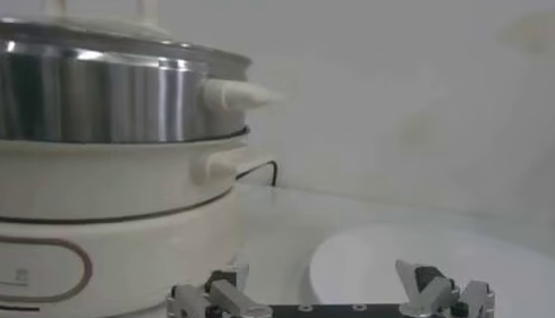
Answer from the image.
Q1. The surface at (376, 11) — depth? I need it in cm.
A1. 60.7 cm

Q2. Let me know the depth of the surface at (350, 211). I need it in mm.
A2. 597 mm

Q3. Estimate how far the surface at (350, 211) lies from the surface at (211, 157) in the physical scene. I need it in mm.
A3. 352 mm

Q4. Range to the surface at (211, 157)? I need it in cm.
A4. 30.3 cm

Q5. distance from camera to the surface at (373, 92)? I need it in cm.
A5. 62.8 cm

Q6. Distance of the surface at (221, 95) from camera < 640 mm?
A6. yes

